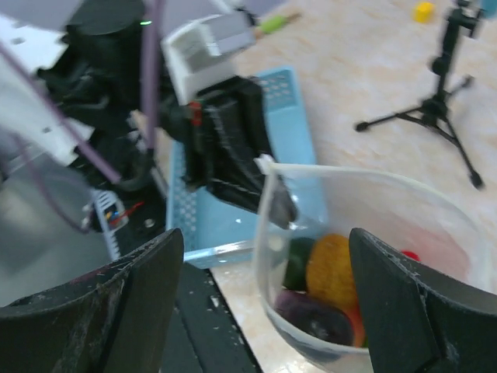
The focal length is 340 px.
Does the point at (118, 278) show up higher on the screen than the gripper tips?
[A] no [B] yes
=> A
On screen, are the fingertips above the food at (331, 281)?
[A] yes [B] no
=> A
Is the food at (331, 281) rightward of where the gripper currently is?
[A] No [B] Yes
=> B
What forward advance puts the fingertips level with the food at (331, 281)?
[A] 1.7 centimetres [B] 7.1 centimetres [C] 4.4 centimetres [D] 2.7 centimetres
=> C
